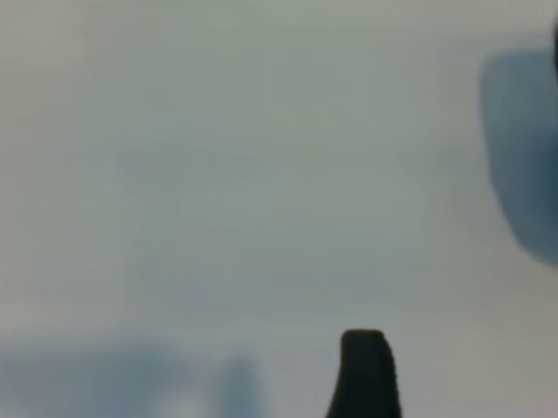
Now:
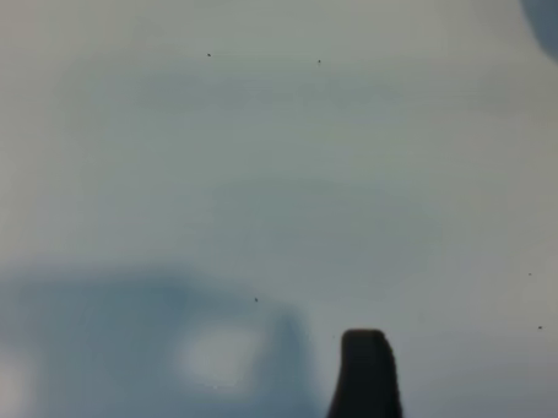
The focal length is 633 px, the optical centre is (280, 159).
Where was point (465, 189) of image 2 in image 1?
out of view
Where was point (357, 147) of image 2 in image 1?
out of view
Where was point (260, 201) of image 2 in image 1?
out of view
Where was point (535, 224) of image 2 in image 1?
out of view
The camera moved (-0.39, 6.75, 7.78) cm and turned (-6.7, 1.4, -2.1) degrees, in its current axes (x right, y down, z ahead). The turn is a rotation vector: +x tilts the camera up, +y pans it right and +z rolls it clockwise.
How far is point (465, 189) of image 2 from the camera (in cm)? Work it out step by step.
Match in image 1: out of view, so can't triangulate
Depth by eye ≈ 9.6 cm
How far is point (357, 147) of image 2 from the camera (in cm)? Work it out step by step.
Match in image 1: out of view, so can't triangulate
Depth by eye ≈ 9.9 cm
